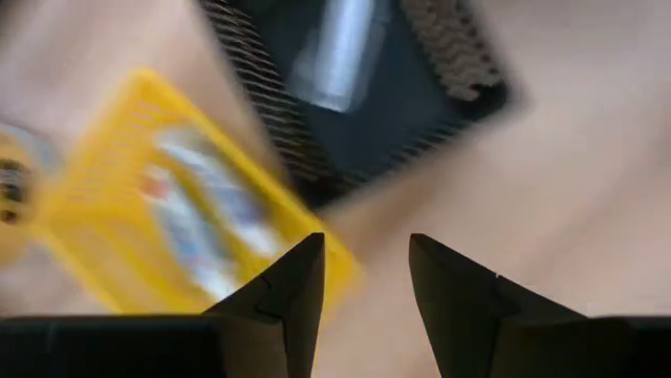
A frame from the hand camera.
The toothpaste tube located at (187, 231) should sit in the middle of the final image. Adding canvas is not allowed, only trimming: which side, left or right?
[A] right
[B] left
[A] right
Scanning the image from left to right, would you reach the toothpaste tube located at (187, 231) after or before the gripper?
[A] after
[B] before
[B] before
